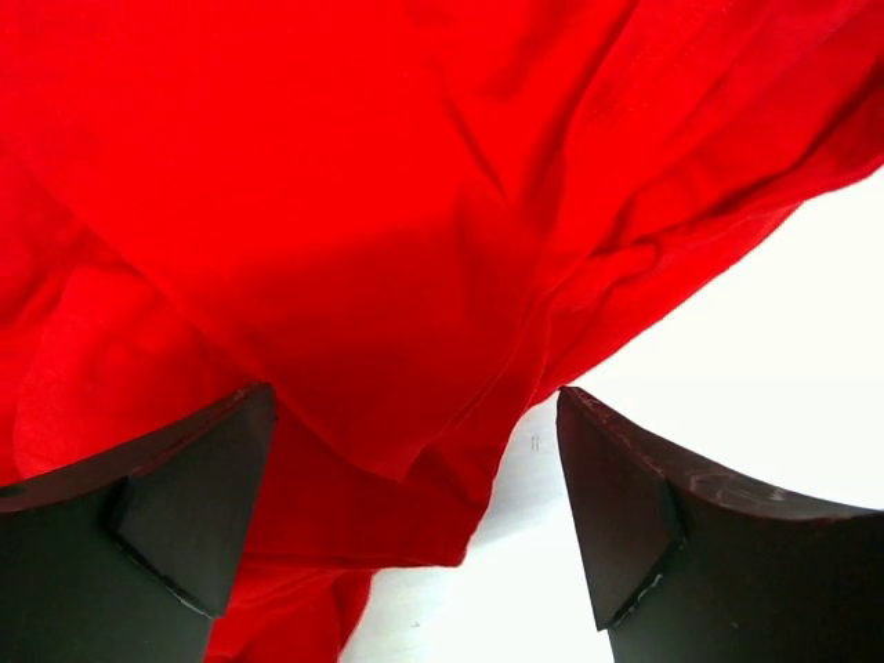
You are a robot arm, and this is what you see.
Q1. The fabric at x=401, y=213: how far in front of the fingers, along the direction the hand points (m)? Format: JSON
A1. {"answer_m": 0.064}

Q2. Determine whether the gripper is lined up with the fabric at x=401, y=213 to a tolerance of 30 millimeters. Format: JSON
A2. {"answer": true}

